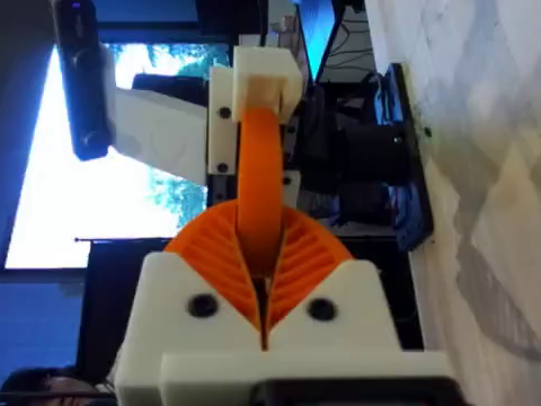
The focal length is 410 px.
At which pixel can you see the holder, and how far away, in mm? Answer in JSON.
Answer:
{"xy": [251, 85], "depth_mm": 203}

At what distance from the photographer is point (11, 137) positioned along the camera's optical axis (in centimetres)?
265.7

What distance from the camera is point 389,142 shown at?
16.46 inches

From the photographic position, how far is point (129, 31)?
9.535 ft

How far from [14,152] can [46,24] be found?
1.084 metres

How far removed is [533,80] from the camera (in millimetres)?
246

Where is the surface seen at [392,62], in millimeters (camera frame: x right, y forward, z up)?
(135, 460, 156)

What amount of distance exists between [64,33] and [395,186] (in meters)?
0.338

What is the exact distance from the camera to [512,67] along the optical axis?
265mm

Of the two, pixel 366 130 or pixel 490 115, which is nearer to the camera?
pixel 490 115

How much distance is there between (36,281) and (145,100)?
8.090ft

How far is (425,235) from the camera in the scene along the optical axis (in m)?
0.390

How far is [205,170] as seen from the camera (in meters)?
0.304

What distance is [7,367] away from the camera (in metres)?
2.165

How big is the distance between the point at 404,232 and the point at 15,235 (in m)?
2.667

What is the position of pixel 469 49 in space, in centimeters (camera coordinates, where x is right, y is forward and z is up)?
(15.1, 31.6, 11.7)

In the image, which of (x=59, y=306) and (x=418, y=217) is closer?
(x=418, y=217)

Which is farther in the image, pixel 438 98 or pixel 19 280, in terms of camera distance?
pixel 19 280

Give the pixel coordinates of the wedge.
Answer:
[257,158]
